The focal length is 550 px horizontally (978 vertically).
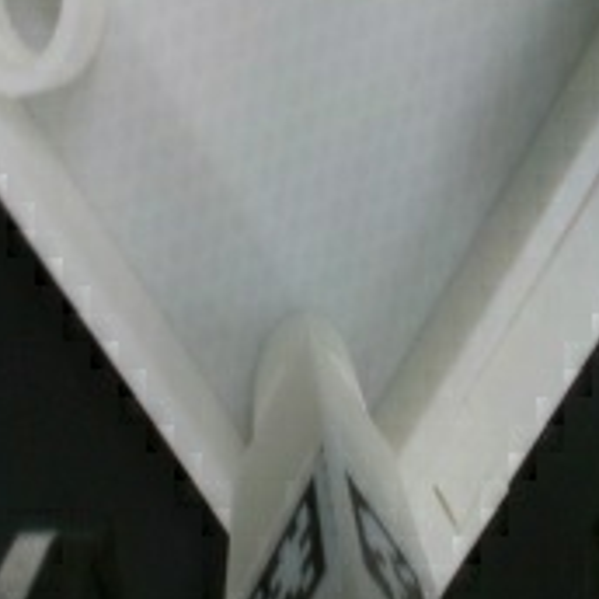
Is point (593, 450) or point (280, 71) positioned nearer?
point (280, 71)

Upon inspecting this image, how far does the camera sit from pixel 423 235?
17.5 centimetres

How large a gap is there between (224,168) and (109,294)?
40mm

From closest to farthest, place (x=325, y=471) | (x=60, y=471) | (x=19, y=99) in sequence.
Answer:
(x=325, y=471) → (x=19, y=99) → (x=60, y=471)

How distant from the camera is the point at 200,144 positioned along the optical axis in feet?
0.546

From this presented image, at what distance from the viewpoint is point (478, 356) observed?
15.5cm

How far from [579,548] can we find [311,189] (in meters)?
0.123

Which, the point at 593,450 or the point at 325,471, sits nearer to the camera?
the point at 325,471

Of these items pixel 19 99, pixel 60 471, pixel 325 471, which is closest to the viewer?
pixel 325 471

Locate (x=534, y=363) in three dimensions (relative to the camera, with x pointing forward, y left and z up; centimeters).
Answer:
(15.7, -6.8, -1.0)

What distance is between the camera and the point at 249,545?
0.099 metres

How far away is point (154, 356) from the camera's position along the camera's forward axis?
0.153 m

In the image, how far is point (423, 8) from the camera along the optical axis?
16.5 centimetres

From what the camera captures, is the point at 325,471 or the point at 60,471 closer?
the point at 325,471

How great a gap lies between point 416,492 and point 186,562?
0.078 m

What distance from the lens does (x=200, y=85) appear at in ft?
0.538

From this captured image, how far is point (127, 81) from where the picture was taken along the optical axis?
0.162 m

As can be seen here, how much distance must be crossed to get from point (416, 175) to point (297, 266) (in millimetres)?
41

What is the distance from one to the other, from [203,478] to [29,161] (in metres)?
0.065

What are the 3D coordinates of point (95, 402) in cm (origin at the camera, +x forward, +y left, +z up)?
(17.6, 6.4, -1.8)

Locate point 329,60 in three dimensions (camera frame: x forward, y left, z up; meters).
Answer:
(0.166, -0.009, 0.041)

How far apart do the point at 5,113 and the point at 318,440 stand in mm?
98

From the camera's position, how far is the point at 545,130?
170mm
